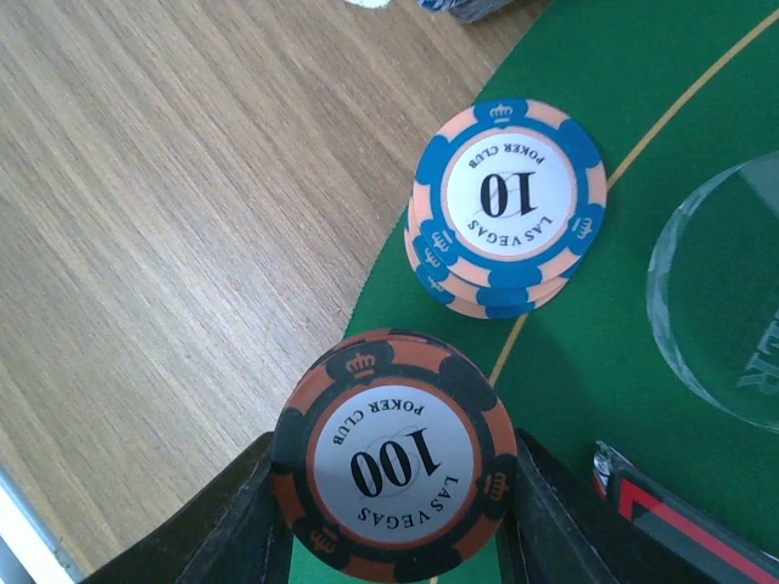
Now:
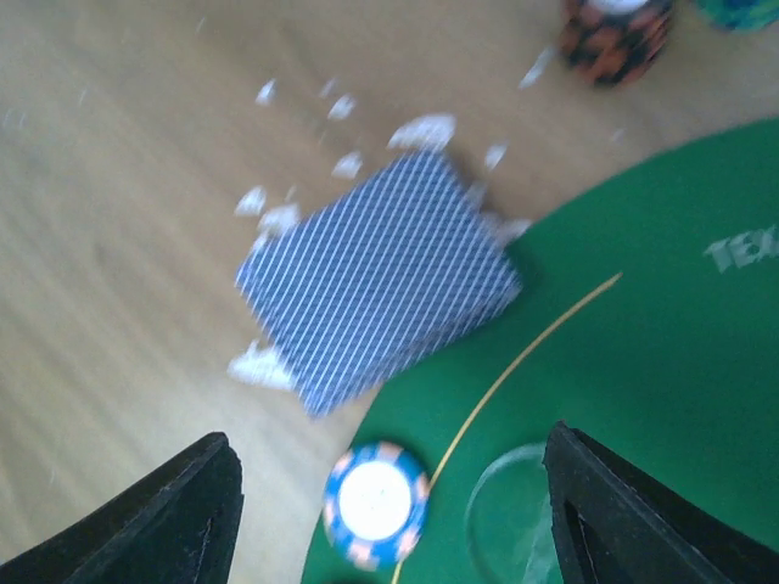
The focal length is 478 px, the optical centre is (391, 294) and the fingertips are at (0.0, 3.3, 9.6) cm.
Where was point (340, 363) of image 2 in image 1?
out of view
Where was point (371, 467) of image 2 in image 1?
[516, 130]
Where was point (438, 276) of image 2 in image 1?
out of view
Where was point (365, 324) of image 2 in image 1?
out of view
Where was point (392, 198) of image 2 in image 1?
out of view
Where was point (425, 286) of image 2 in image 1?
out of view
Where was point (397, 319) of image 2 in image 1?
out of view
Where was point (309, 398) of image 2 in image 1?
out of view
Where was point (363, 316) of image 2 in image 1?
out of view
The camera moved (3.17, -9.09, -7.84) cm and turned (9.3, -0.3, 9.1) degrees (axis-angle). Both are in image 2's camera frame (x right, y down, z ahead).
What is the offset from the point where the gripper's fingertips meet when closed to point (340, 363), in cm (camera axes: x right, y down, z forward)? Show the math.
Same point in image 1: out of view, so can't triangulate
Estimated depth ≈ 17.6 cm
Right of the camera = (x − centre x) × depth / focal length = (340 − 391) × 17.6 / 478 = -1.9 cm
Down from the camera = (y − centre y) × depth / focal length = (363 − 294) × 17.6 / 478 = 2.5 cm
From the fingertips = (right, down, depth) − fingertips = (-1.9, 2.5, 17.6) − (0.0, 3.3, 9.6) = (-1.9, -0.8, 8.0) cm
Would the fingertips close on that exact spot? no
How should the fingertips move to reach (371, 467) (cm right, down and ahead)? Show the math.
Same point in image 1: (516, 130)
Lens distortion: small
Without the rotation = (516, 130) rotated by (-9.3, 0.3, -9.1) degrees = (493, 196)
Shift in y = 196 − 467 = -271 px
Pixels from centre = 196 − 294 = -98 px
Depth = (focal length × move down − pixels from centre × move ahead) / shift = (478 × (-9.09) − (-98) × (-7.84)) / (-271) = (-4345.02 − 768.32) / (-271) = -5113.34 / (-271) = 18.9 cm
Right of the camera = (x − centre x) × depth / focal length = (371 − 391) × 18.9 / 478 = -0.8 cm
Down from the camera = (y − centre y) × depth / focal length = (467 − 294) × 18.9 / 478 = 6.8 cm
From the fingertips = (right, down, depth) − fingertips = (-0.8, 6.8, 18.9) − (0.0, 3.3, 9.6) = (-0.8, 3.5, 9.3) cm
Would the fingertips close on that exact spot? no
